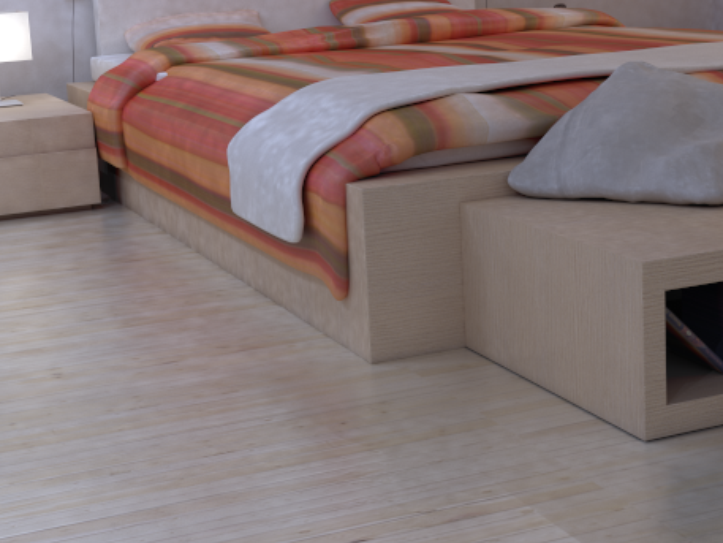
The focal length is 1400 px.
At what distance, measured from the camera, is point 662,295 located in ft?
7.55

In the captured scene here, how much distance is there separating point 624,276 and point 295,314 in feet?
3.56

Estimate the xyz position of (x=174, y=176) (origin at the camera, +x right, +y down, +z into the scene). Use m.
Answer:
(-0.53, -0.27, 3.93)

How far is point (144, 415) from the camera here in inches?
102

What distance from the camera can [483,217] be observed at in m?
2.76

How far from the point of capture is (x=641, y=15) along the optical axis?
6473 millimetres

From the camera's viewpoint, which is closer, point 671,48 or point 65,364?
point 65,364

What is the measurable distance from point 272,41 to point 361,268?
6.73 ft

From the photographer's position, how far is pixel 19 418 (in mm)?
2617

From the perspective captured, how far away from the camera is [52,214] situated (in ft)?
15.2

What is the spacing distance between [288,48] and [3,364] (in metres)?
1.99

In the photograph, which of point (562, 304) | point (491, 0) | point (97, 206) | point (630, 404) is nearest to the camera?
point (630, 404)

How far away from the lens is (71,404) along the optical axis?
268cm

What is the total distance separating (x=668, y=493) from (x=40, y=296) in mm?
1906

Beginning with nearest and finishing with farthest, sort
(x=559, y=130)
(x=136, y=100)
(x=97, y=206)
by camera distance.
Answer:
(x=559, y=130) → (x=136, y=100) → (x=97, y=206)

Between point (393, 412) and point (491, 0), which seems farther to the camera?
point (491, 0)

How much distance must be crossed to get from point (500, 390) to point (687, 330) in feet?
1.27

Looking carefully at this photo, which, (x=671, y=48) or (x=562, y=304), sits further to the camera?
(x=671, y=48)

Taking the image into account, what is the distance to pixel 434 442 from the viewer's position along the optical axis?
7.85 feet

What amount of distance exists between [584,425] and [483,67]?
4.27 feet

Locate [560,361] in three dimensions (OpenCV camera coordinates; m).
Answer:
(0.36, 0.16, 2.57)

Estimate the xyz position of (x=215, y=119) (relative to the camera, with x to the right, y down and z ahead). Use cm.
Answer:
(-38, -40, 364)

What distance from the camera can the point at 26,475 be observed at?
7.65 feet
